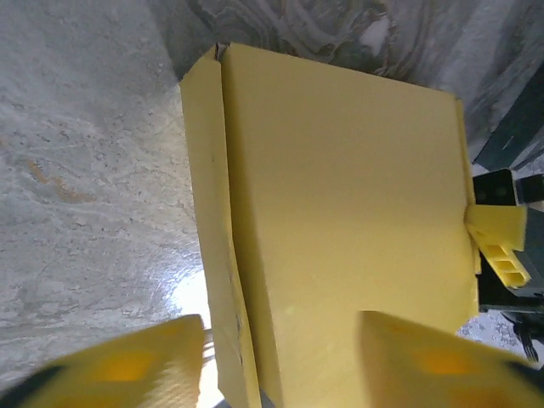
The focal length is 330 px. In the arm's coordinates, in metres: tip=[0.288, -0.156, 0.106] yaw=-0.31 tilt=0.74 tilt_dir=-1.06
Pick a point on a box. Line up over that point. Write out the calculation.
Box: at (340, 195)
Where the gripper would land: (154, 135)
Offset right in the image ≈ 0.056 m
Offset up in the image ≈ -0.018 m
Image right, in the arm's axes = (cos(yaw), sin(yaw)) = (cos(-0.31), sin(-0.31)) = (0.952, -0.305)
Image up, in the arm's axes = (-sin(yaw), cos(yaw)) = (0.305, 0.952)
Move = offset right × image right + offset up × image up = 0.056 × (0.952, -0.305) + (-0.018) × (0.305, 0.952) = (0.048, -0.034) m
Goal = tip + move = (0.288, -0.156) + (0.048, -0.034) = (0.336, -0.190) m
Length of the move = √(0.048² + (-0.034)²) = 0.059 m
Lined up already (within 0.02 m)? 0.059 ≥ 0.02, so no
